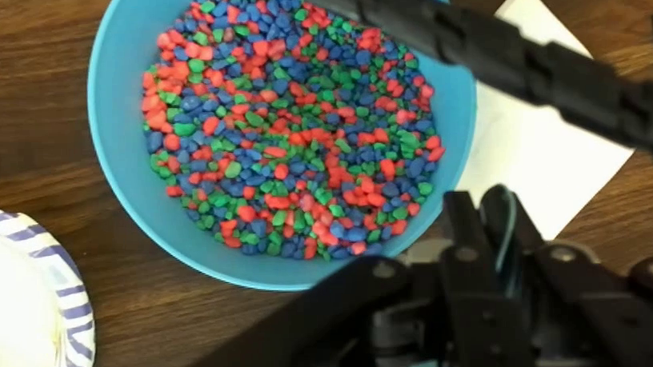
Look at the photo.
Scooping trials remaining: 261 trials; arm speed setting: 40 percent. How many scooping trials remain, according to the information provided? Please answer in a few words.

261 trials

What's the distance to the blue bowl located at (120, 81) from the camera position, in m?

0.277 m from the camera.

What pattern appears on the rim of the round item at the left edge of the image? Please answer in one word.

Striped

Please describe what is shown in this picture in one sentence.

A blue bowl filled with small red, green and blue pebbles rests on a brown wooden surface, with black robotic parts visible in the foreground.

